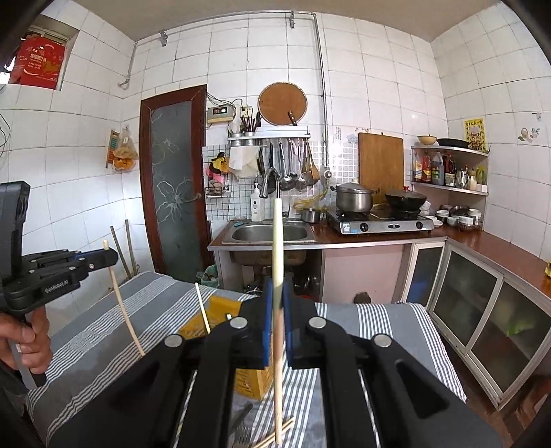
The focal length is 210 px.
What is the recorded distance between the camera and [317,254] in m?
1.179

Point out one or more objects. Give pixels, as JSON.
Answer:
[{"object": "fork", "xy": [240, 434]}, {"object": "loose chopsticks", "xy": [275, 436]}]

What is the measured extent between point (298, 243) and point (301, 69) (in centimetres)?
135.8

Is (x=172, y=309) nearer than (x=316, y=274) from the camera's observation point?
Yes

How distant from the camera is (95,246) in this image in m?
1.225

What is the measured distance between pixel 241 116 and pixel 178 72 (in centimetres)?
77.1

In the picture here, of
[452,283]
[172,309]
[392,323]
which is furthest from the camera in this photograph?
[452,283]

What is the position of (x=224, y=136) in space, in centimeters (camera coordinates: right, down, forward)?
(-39.3, -68.0, 147.6)

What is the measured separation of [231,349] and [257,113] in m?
1.630

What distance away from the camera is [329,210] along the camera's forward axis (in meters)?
1.477

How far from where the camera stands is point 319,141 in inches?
58.43

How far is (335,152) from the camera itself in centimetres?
150.3

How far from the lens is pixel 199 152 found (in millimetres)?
1513

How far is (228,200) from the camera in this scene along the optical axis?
5.268ft

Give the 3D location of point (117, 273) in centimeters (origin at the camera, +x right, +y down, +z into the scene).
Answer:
(-140.4, 41.5, 146.3)

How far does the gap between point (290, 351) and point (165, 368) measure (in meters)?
0.043

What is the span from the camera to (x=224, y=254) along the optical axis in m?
1.180

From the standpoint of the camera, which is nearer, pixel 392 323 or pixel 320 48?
pixel 392 323
